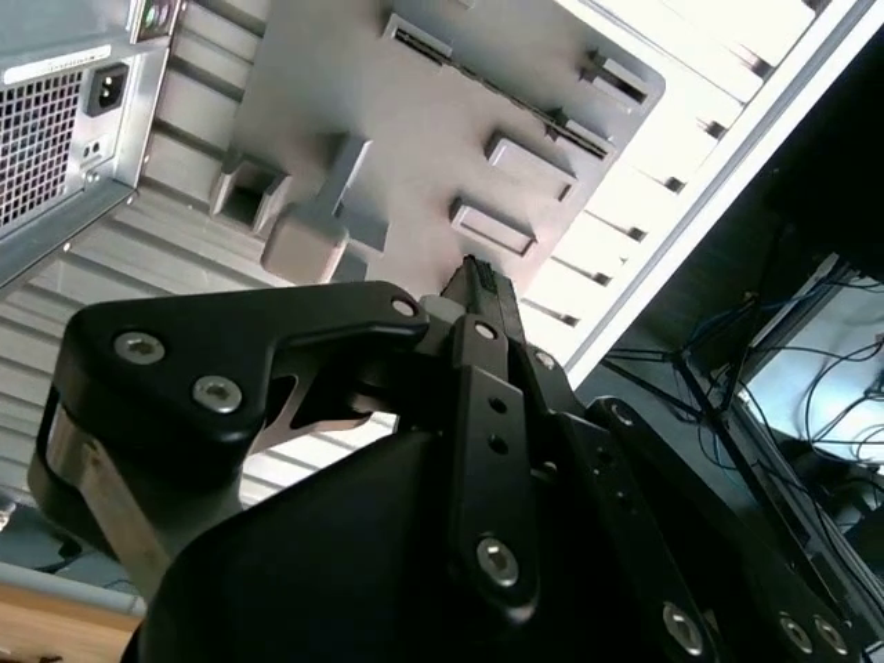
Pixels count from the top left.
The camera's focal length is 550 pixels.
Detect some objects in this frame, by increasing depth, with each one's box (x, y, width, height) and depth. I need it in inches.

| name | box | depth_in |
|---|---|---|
| gray plastic part | [261, 206, 88, 79] | 8.8 |
| metal power supply | [0, 0, 182, 286] | 10.2 |
| gray plastic part | [583, 52, 66, 61] | 11.7 |
| gray plastic part | [486, 134, 91, 68] | 13.1 |
| gray plastic part | [210, 151, 81, 82] | 13.3 |
| gray plastic part | [452, 200, 85, 58] | 14.1 |

